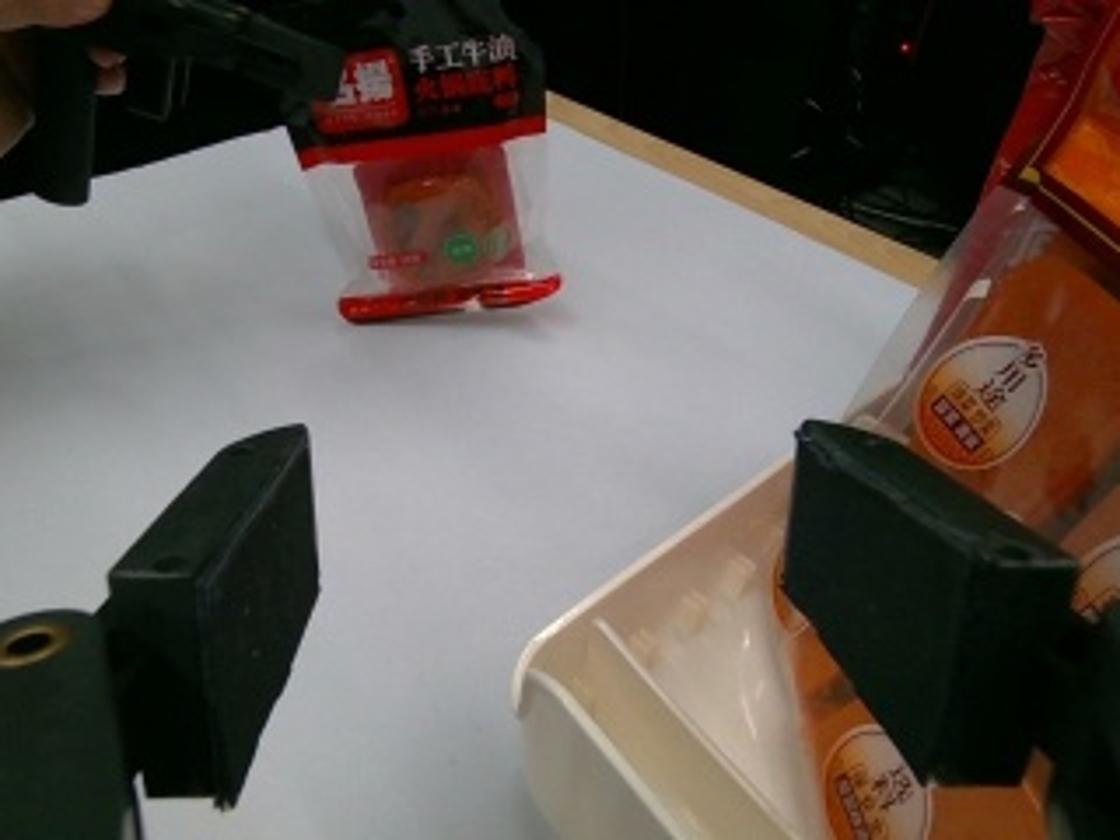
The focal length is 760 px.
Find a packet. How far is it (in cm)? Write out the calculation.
Pixel: (421, 152)
Edge pixels: (302, 169), (542, 148)
Apparent size = √((542 - 302)² + (169 - 148)²) = 241 px
Real size ≈ 11.2 cm
Depth = focal length · real size / apparent size = 760 · 11.2 / 241 = 35.3 cm
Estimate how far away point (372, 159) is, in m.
0.349
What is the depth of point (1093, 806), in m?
0.062
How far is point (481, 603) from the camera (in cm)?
28.0
